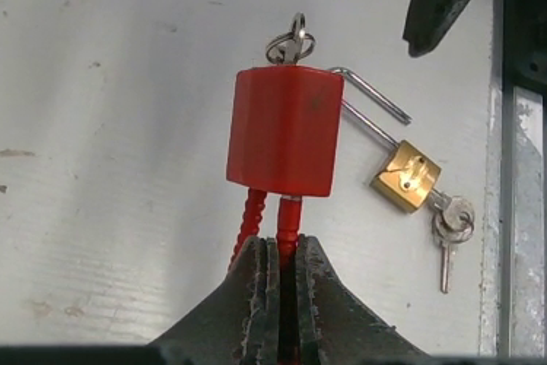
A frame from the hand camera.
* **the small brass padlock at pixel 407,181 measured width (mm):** 26
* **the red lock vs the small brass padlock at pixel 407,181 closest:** red lock
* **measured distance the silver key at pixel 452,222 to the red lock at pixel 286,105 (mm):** 184
